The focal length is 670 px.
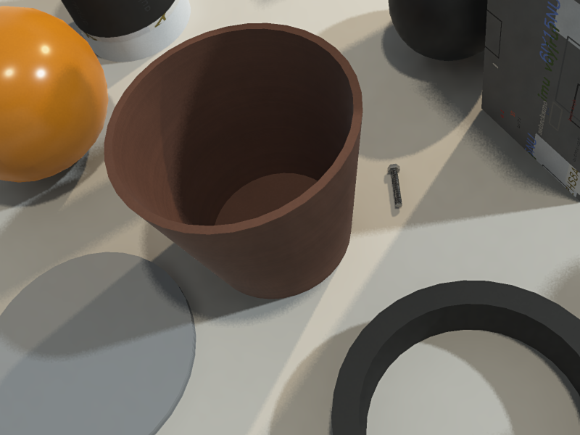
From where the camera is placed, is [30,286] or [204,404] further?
[30,286]

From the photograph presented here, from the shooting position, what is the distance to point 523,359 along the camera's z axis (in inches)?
9.55

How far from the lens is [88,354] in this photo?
0.275 m

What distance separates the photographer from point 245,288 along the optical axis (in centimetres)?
26.6

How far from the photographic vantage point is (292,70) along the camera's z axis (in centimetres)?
25.6

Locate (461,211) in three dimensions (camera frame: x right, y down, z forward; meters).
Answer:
(0.071, -0.003, 0.279)

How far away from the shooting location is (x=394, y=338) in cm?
23.6

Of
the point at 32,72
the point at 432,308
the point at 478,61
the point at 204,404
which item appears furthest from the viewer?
the point at 478,61

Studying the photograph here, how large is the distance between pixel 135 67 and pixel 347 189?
185 millimetres

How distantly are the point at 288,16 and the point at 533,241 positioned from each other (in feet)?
0.591

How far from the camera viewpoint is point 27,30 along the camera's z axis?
0.287 m

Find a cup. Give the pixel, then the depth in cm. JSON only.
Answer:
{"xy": [244, 154], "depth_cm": 29.2}

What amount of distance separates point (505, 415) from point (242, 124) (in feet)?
0.496

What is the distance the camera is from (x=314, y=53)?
0.792 feet

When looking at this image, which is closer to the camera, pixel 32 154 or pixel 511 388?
pixel 511 388

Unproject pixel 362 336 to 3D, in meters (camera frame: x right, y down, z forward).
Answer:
(0.025, 0.041, 0.234)

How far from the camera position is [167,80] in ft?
0.832

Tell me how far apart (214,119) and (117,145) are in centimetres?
5.2
